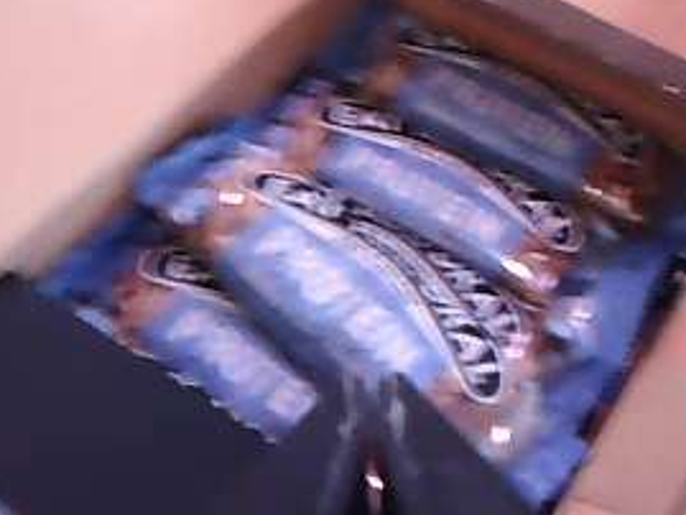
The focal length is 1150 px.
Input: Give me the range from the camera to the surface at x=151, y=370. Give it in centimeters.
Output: The surface at x=151, y=370 sits about 27.2 cm away.
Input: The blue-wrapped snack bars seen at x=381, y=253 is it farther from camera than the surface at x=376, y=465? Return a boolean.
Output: True
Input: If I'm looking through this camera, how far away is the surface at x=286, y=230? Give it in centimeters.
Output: 31.0 cm, roughly.
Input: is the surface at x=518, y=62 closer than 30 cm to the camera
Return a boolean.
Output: False
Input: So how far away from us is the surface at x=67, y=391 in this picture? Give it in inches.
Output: 10.4 in, roughly.
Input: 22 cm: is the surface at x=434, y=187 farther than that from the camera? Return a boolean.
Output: True
